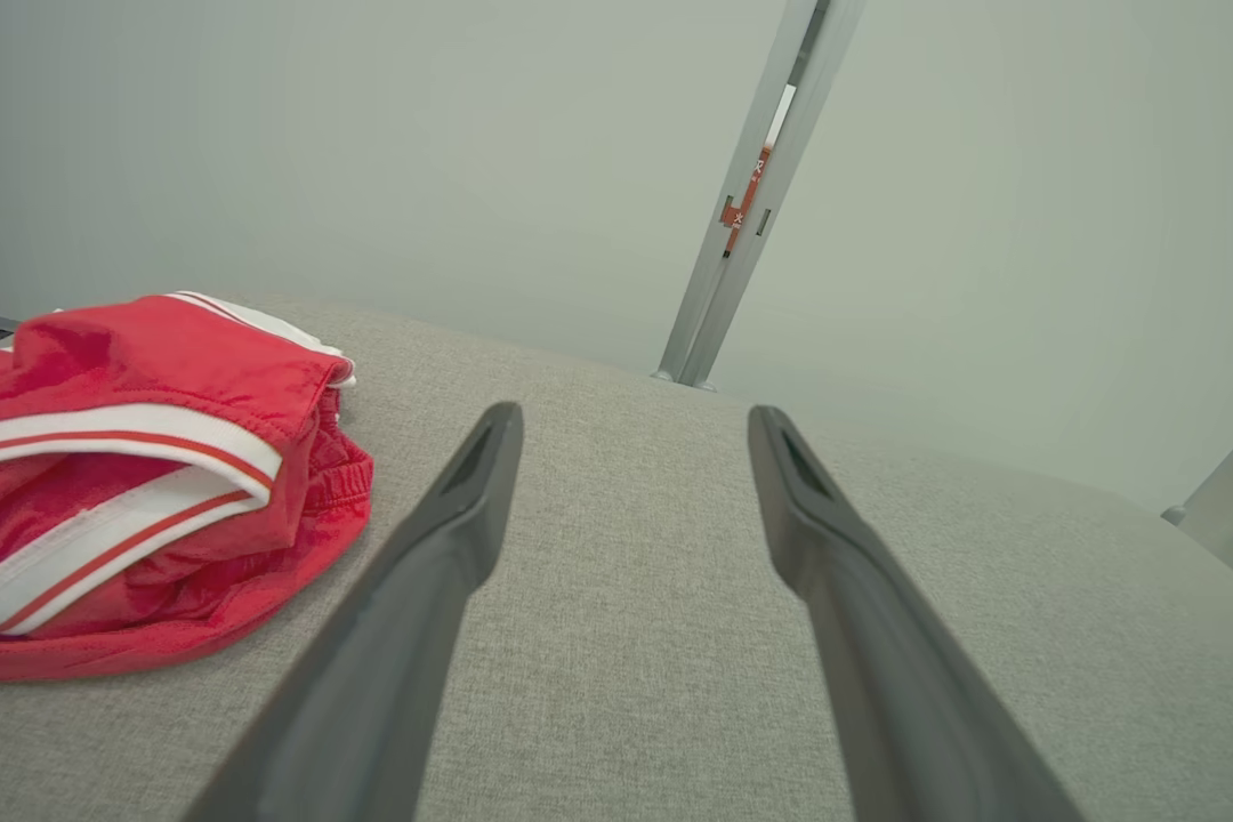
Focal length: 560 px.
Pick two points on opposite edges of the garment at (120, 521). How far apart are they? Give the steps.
Actual size ≈ 12.8 cm
Edges: (90, 307), (142, 669)
Size in pixels = √((142 - 90)² + (669 - 307)²) = 366 px
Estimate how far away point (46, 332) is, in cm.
18.4
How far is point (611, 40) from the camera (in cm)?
62.5
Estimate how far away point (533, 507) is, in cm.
30.8
